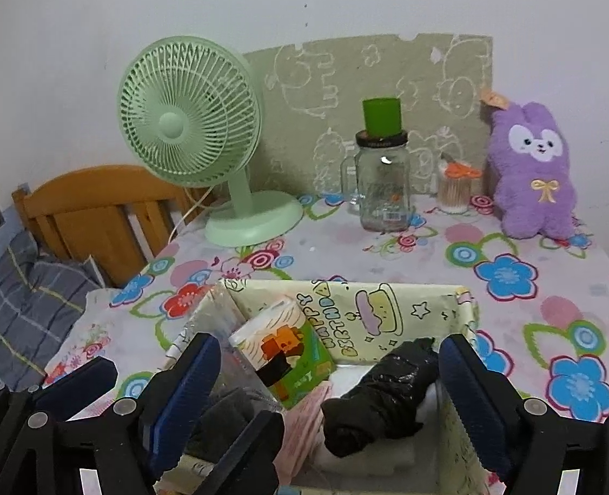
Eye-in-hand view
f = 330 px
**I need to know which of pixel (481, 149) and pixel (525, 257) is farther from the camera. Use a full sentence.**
Of pixel (481, 149) and pixel (525, 257), the more remote from the camera is pixel (481, 149).

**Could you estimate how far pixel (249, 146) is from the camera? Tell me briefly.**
The photo places pixel (249, 146) at a depth of 41.2 cm.

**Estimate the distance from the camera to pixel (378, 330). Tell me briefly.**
Pixel (378, 330) sits 24.0 cm from the camera.

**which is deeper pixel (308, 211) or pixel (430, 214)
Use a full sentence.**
Of the pair pixel (308, 211) and pixel (430, 214), the one farther out is pixel (308, 211).

